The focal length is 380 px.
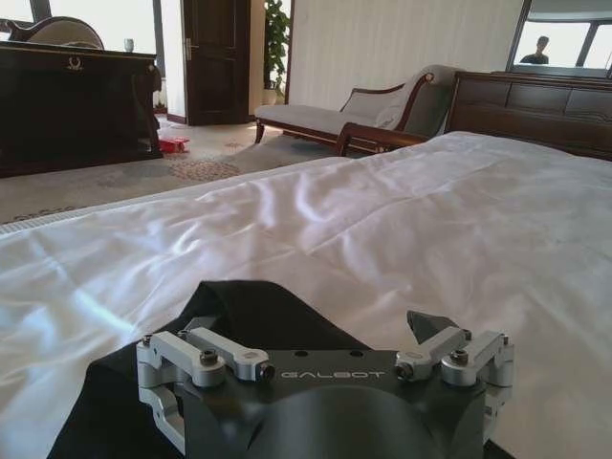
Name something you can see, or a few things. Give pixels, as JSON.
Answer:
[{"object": "black fabric", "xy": [251, 312]}]

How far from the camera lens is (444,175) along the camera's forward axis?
80.0 cm

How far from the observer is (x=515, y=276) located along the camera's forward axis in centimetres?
44.1

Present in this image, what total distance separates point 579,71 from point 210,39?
3.756m

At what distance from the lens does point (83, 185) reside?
244.5cm

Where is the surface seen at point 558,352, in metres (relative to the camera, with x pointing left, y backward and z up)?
(-0.232, -0.335, -0.108)

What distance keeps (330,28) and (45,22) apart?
2.784 metres

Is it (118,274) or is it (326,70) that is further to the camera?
(326,70)

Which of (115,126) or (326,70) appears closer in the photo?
(115,126)

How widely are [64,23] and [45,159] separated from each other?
1896mm

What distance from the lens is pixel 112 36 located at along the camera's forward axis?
4315 millimetres

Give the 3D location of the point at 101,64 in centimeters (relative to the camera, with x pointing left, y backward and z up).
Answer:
(140.3, -260.5, 118.6)

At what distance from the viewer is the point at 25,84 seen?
7.857 feet

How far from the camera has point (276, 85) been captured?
5334 mm

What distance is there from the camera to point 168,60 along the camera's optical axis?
4546mm

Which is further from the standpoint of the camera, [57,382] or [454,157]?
[454,157]

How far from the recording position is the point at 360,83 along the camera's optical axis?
384.2 centimetres

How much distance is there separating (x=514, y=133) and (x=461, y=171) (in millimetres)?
2193
